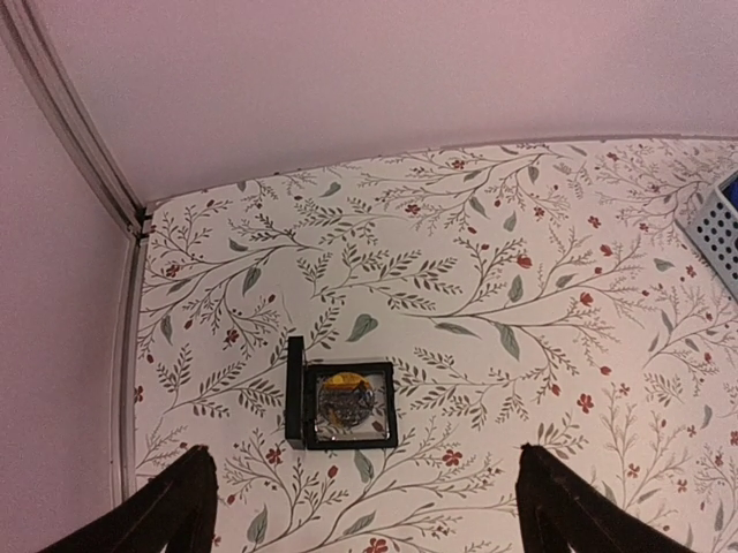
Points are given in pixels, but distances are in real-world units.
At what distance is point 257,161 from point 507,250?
30.1cm

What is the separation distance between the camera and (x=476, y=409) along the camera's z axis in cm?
29.6

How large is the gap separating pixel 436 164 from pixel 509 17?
0.191 m

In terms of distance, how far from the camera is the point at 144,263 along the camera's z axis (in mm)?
392

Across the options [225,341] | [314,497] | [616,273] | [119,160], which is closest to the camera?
[314,497]

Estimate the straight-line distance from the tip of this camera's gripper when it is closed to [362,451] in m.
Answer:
0.208

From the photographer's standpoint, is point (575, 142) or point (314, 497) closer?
point (314, 497)

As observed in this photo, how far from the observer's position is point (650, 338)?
318mm

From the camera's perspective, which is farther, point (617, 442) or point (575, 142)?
point (575, 142)

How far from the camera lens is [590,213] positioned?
40.3cm

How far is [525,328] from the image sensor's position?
33.2 cm

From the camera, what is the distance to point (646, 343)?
315 millimetres

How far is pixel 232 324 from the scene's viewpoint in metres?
0.342

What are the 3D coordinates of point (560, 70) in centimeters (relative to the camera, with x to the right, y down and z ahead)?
(24.2, -24.8, 40.2)

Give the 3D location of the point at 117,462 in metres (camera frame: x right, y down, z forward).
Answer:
(-0.247, 0.190, 0.306)

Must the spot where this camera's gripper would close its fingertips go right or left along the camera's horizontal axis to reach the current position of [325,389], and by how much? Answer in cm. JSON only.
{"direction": "left", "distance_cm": 3.1}

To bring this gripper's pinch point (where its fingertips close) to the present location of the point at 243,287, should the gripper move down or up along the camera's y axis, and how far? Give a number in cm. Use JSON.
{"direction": "up", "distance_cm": 3.6}

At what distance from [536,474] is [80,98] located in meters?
0.468

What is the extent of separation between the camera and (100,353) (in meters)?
0.348

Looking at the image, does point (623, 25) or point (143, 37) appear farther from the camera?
point (623, 25)

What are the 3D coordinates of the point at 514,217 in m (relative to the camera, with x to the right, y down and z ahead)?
(0.161, -0.058, 0.401)

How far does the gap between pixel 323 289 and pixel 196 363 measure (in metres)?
0.135

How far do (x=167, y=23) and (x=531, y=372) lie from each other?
0.452m

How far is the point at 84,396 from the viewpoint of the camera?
0.301 meters

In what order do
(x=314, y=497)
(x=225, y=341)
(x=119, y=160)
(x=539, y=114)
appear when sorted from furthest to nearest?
(x=539, y=114) > (x=119, y=160) > (x=225, y=341) > (x=314, y=497)

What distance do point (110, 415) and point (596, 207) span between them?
0.592 meters

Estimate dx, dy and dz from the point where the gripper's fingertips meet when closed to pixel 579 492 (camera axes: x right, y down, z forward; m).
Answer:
(0.045, -0.005, -0.028)
